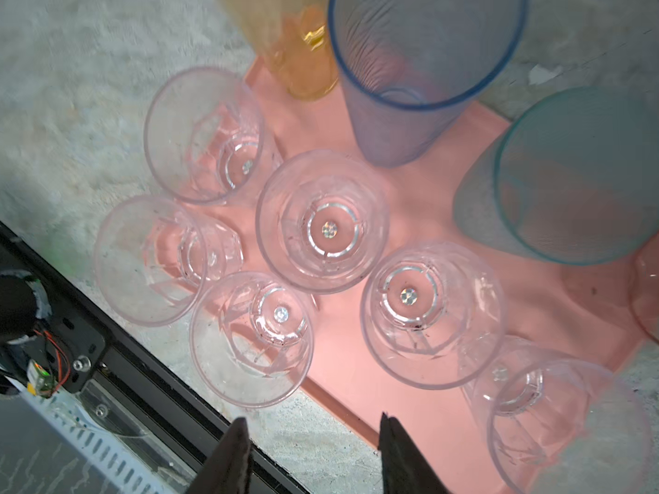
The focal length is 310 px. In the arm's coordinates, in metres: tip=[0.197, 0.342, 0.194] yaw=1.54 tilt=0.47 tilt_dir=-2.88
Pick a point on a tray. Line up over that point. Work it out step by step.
Tray: at (348, 382)
Going straight down, the gripper lands at: (340, 314)
Gap right in the picture ≈ 0.008 m
Gap up in the picture ≈ -0.057 m
Picture right, in the arm's axes = (cos(yaw), sin(yaw)) = (cos(1.54), sin(1.54)) = (0.031, 1.000)
Picture up, in the arm's axes = (-sin(yaw), cos(yaw)) = (-1.000, 0.031)
Move = gap right * picture right + gap up * picture up = 0.008 * (0.031, 1.000) + (-0.057) * (-1.000, 0.031) = (0.057, 0.006) m
Target = tip + move = (0.197, 0.342) + (0.057, 0.006) = (0.254, 0.348) m
Length of the move = sqrt(0.057^2 + 0.006^2) = 0.057 m
Lined up before moving (within 0.02 m)? 0.057 >= 0.02, so no
